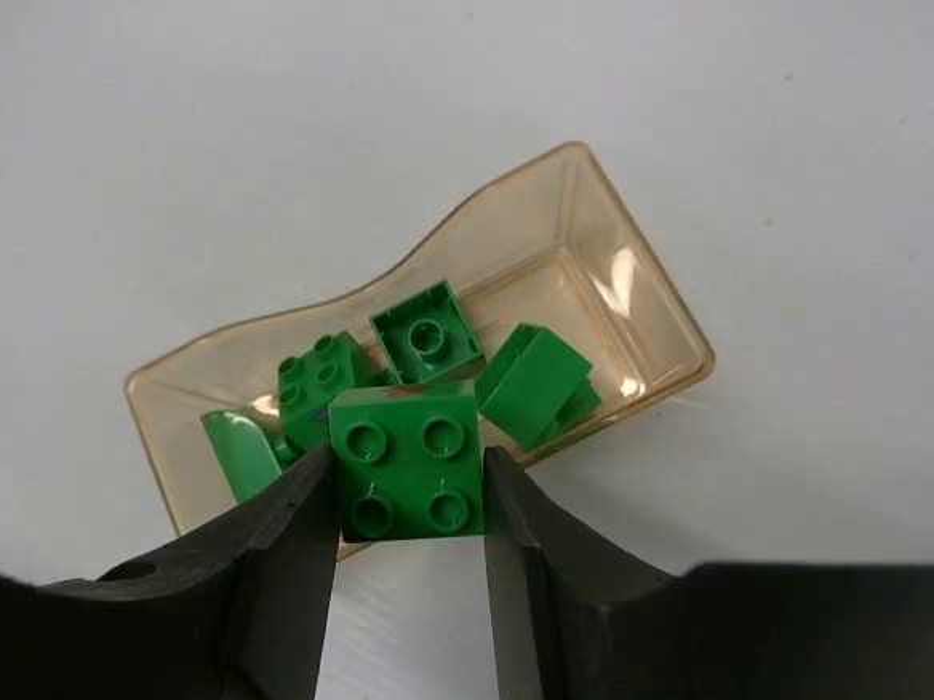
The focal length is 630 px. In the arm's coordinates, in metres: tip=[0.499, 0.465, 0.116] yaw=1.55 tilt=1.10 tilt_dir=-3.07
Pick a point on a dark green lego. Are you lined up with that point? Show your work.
Dark green lego: at (410, 454)
Going straight down, the gripper lands at: (411, 459)
Error right in the image ≈ 0.004 m
Error up in the image ≈ -0.001 m
Image right, in the arm's axes = (cos(yaw), sin(yaw)) = (cos(1.55), sin(1.55)) = (0.021, 1.000)
Image up, in the arm's axes = (-sin(yaw), cos(yaw)) = (-1.000, 0.021)
Move = error right × image right + error up × image up = 0.004 × (0.021, 1.000) + (-0.001) × (-1.000, 0.021) = (0.001, 0.004) m
Goal = tip + move = (0.499, 0.465) + (0.001, 0.004) = (0.500, 0.469) m
Distance to move = √(0.001² + 0.004²) = 0.004 m
Lined up (within 0.02 m)? 0.004 < 0.02, so yes
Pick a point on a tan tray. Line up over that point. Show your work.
Tan tray: at (550, 272)
Going straight down, the gripper lands at: (411, 459)
Error right in the image ≈ 0.035 m
Error up in the image ≈ 0.080 m
Image right, in the arm's axes = (cos(yaw), sin(yaw)) = (cos(1.55), sin(1.55)) = (0.021, 1.000)
Image up, in the arm's axes = (-sin(yaw), cos(yaw)) = (-1.000, 0.021)
Move = error right × image right + error up × image up = 0.035 × (0.021, 1.000) + 0.080 × (-1.000, 0.021) = (-0.079, 0.037) m
Goal = tip + move = (0.499, 0.465) + (-0.079, 0.037) = (0.420, 0.502) m
Distance to move = √((-0.079)² + 0.037²) = 0.087 m
Lined up before the move (within 0.02 m)? 0.087 ≥ 0.02, so no
